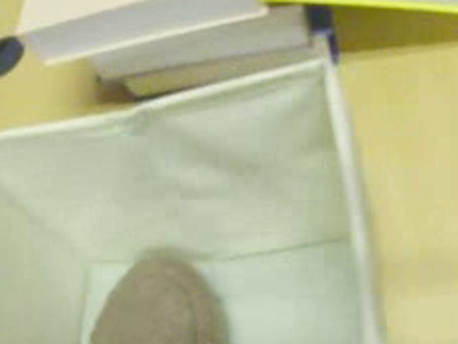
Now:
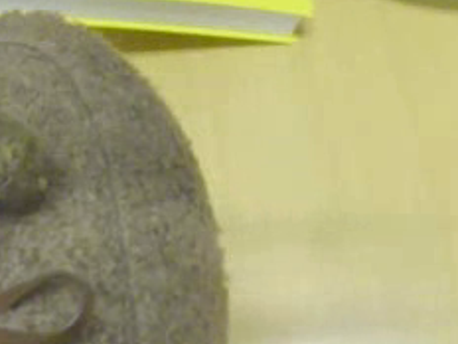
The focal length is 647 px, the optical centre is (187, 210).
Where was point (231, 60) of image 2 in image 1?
out of view
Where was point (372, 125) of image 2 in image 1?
out of view
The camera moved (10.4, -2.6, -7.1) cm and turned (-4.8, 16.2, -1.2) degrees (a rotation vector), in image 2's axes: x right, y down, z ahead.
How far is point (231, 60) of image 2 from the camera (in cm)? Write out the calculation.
Match in image 1: out of view, so can't triangulate
Estimated depth ≈ 52.9 cm
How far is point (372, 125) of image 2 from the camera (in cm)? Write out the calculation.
Match in image 1: out of view, so can't triangulate
Estimated depth ≈ 49.1 cm
